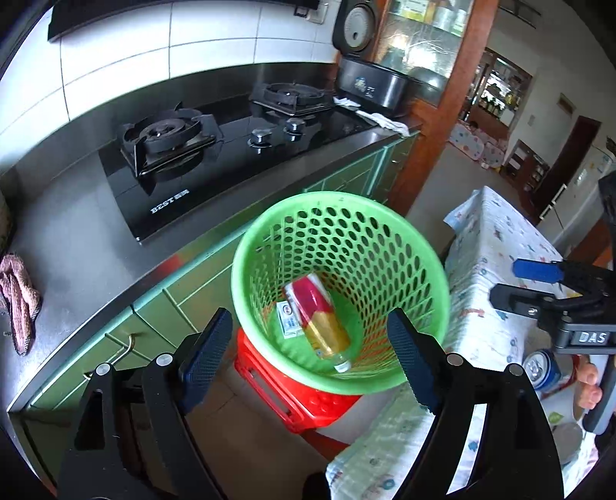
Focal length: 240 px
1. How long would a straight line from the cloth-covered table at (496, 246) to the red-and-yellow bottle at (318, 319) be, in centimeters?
roughly 38.3 centimetres
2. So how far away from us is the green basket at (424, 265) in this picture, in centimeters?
Estimated at 30.3 centimetres.
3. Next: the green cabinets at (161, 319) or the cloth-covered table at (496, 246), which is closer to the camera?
The nearer one is the green cabinets.
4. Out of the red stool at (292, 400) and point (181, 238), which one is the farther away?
I'd go with the red stool at (292, 400).
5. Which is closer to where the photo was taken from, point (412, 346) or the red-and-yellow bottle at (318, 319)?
Looks like point (412, 346).
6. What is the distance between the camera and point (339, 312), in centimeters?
The depth is 46.8 centimetres.
